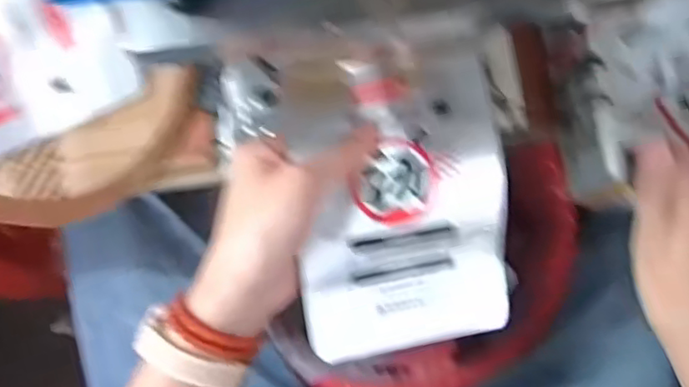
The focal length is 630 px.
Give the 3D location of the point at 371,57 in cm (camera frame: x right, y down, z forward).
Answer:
(1.6, -8.0, 37.1)

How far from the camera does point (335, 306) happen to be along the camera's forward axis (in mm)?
352

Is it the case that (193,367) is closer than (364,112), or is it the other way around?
(193,367)

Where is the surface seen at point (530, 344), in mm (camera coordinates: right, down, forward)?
(194, 158, 664)

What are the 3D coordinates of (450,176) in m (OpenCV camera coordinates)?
(0.060, -0.010, 0.360)

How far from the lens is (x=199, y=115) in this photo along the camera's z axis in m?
0.421

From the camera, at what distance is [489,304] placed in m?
0.376

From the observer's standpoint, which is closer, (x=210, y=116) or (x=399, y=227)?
(x=399, y=227)

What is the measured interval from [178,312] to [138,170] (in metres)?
0.137

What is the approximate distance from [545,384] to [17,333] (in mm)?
861

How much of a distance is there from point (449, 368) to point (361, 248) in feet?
1.112

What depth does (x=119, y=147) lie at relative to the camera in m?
0.418

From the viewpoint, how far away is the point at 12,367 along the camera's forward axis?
1.020 metres

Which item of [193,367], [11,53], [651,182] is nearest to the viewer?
[193,367]

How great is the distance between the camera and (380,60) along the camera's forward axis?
367mm

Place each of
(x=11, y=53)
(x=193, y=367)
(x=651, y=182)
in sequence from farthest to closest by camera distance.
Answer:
1. (x=11, y=53)
2. (x=651, y=182)
3. (x=193, y=367)

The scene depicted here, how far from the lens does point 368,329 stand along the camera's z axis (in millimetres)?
358

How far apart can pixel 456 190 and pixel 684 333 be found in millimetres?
142

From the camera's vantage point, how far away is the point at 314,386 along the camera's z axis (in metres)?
0.555

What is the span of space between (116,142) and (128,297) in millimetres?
132

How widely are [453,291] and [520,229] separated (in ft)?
1.025

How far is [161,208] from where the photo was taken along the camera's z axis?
19.96 inches

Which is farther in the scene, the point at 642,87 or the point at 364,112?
the point at 642,87
